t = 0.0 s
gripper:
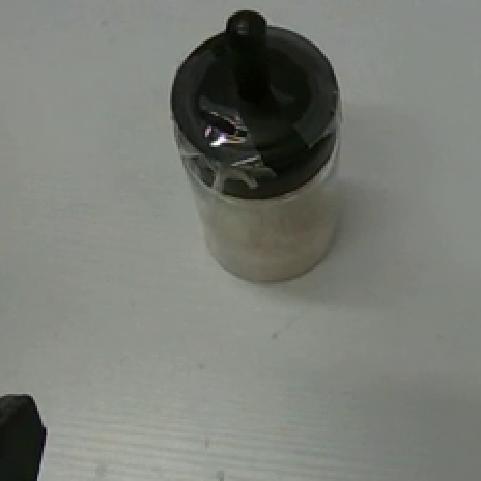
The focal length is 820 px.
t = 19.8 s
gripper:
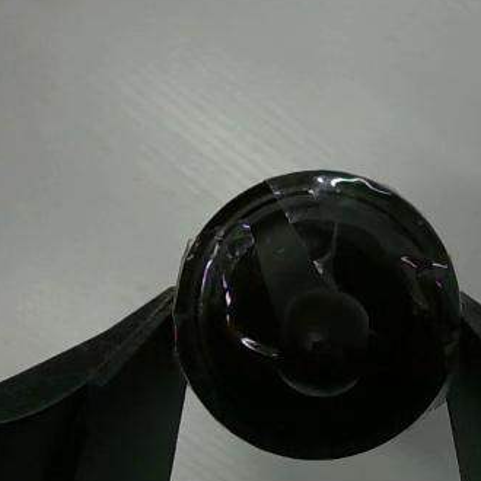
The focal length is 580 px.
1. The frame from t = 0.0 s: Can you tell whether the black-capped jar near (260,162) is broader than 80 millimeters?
No.
